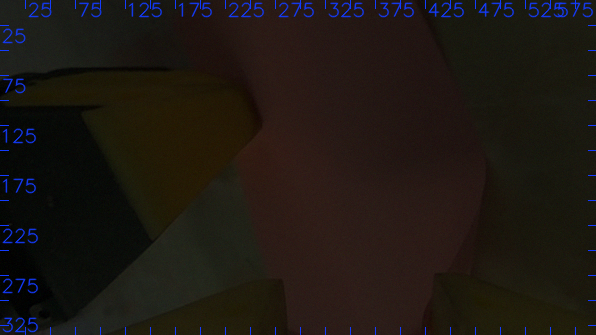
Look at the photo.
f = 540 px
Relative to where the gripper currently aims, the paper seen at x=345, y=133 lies 0.2 cm to the left and 1.5 cm up.
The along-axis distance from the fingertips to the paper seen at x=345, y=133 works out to 3.4 cm.
